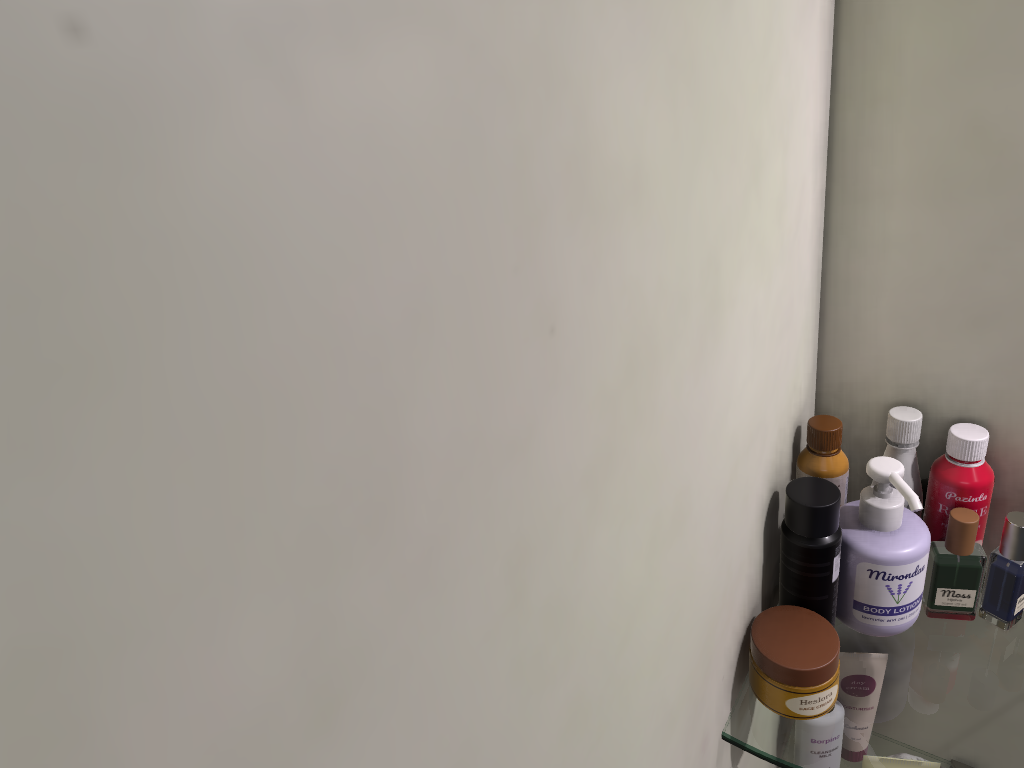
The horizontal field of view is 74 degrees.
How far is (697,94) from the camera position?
0.918 ft

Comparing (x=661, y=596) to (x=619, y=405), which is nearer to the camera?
(x=619, y=405)

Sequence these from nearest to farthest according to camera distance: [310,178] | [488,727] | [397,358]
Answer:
[310,178], [397,358], [488,727]

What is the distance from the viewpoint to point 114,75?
103mm

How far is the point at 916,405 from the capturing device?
1.695 feet

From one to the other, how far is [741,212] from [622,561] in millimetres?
185

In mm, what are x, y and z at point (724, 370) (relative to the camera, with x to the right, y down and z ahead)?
(112, -7, 360)

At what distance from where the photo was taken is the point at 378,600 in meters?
0.17

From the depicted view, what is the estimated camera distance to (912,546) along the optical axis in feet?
1.53

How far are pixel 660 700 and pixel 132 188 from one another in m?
0.34

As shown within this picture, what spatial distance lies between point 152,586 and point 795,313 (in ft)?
1.44

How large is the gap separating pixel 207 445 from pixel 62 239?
0.137 feet

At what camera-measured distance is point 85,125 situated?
10.1 cm

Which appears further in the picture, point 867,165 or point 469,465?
point 867,165

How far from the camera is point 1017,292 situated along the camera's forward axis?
0.45m

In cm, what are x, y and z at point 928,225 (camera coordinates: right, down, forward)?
(28.0, -10.6, 45.8)

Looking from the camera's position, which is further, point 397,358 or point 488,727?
point 488,727

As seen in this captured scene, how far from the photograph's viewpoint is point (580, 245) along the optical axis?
222 millimetres

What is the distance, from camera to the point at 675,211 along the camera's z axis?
27.9 cm

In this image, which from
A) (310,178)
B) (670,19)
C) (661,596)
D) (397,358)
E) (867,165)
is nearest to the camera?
(310,178)

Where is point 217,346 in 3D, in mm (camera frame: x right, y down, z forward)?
(-53, -7, 123)

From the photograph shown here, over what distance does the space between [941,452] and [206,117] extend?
56.5 centimetres

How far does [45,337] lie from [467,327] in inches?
3.87
